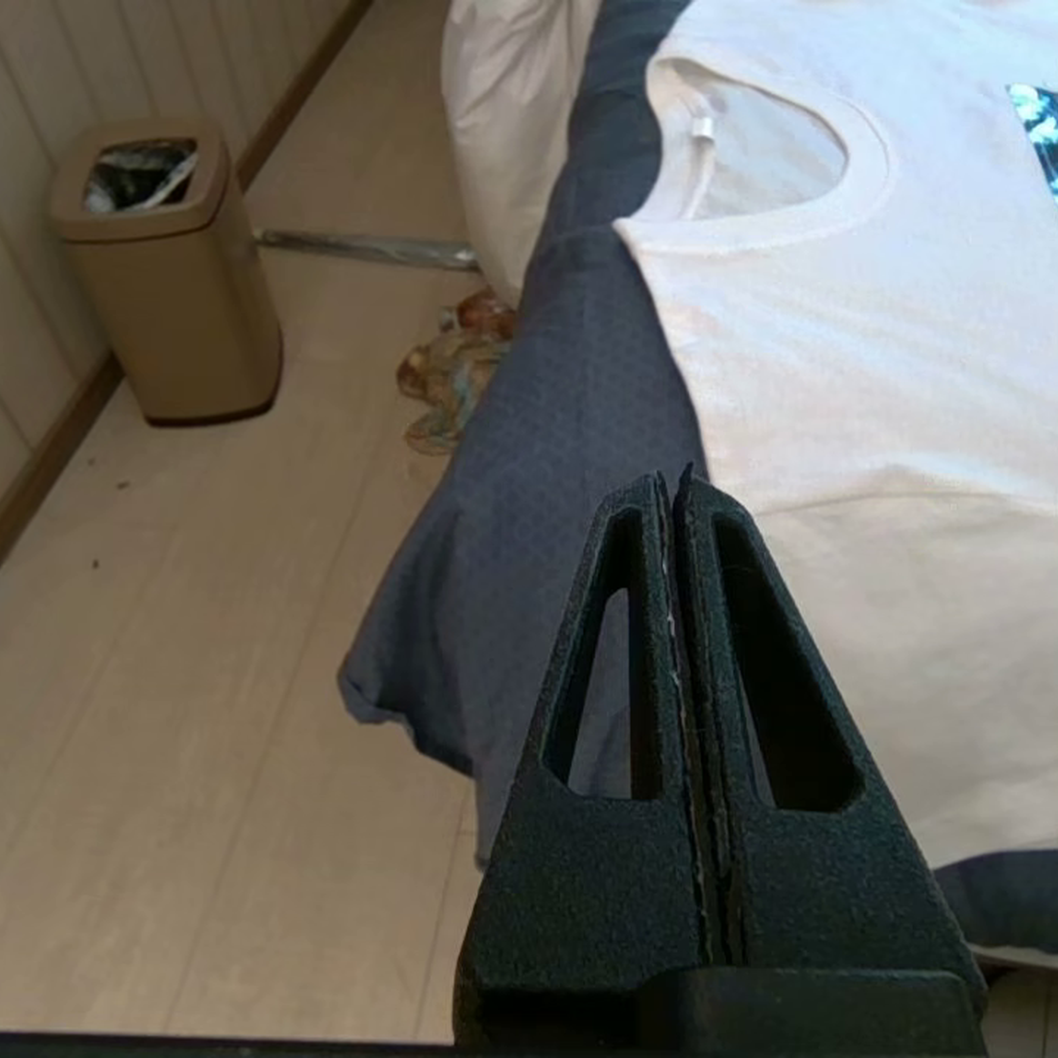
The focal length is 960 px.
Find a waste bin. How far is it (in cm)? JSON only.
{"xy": [149, 218], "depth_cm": 113.1}
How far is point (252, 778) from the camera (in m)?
1.114
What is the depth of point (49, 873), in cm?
105.2
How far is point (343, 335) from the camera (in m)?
1.536
